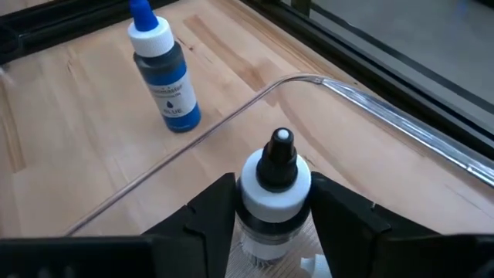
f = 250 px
how far till the fingertips are even with the blue-capped food coloring bottle at pixel column 158, row 55
In mm, please. Tell me briefly.

79 millimetres.

Give me the in-plane correction for aiming the gripper at the blue cap at pixel column 141, row 11. In mm, please. Answer in a sentence.

Move 78 millimetres left and 77 millimetres up to align with the blue cap at pixel column 141, row 11.

For alignment with the blue-capped food coloring bottle at pixel column 158, row 55, how should the TCP move sideways and vertically in the tool frame in mm? Tell me briefly.

73 millimetres left and 51 millimetres up in the gripper frame.

Would a 40 millimetres advance of the TCP along its approach vector fall short of the blue cap at pixel column 141, row 11? Answer yes or no.

yes

Are my finger tips less than 40 millimetres off from the black-capped food coloring bottle at pixel column 273, row 184? Answer yes or no.

yes

